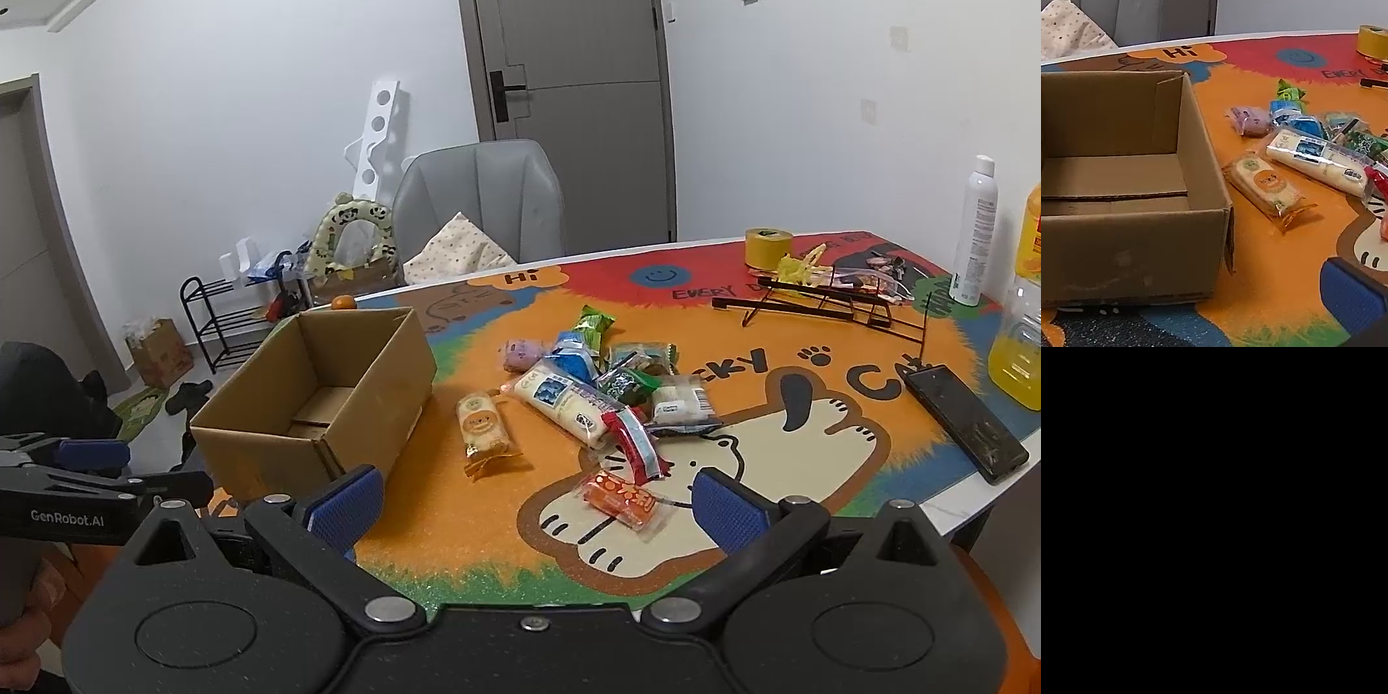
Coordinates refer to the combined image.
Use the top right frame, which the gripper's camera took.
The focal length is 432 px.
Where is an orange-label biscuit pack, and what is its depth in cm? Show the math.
Location: (1269, 186)
Endpoints: (1253, 205), (1280, 175)
Size in the image = √((1280 − 1253)² + (205 − 175)²) = 40 px
Physical size ≈ 3.9 cm
Depth = focal length × physical size / size in the image = 432 × 3.9 / 40 = 42.1 cm
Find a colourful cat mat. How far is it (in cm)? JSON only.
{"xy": [1271, 292], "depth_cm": 33.0}
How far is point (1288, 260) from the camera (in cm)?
35.8
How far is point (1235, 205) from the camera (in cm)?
41.5
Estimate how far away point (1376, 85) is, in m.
0.66
